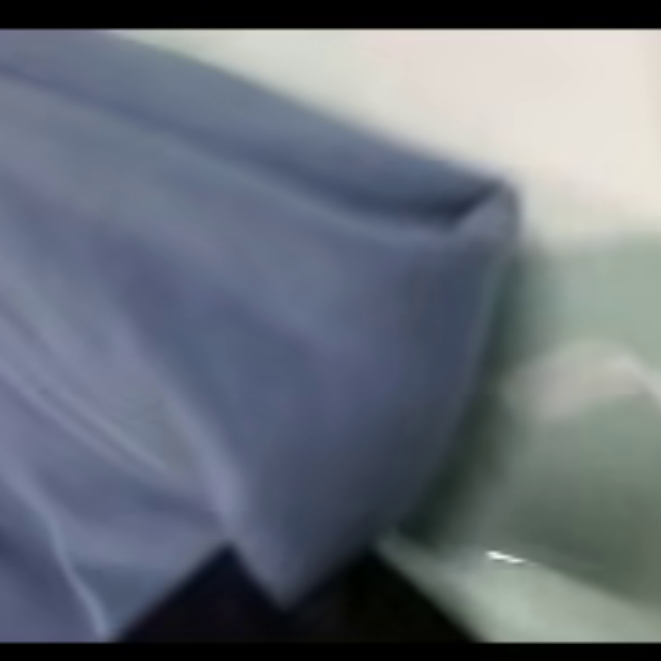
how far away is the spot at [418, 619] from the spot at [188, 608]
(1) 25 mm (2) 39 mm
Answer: (2)
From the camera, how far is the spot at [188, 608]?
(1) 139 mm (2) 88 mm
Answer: (1)
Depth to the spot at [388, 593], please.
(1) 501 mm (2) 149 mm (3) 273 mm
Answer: (2)
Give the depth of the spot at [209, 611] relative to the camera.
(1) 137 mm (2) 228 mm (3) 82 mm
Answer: (1)
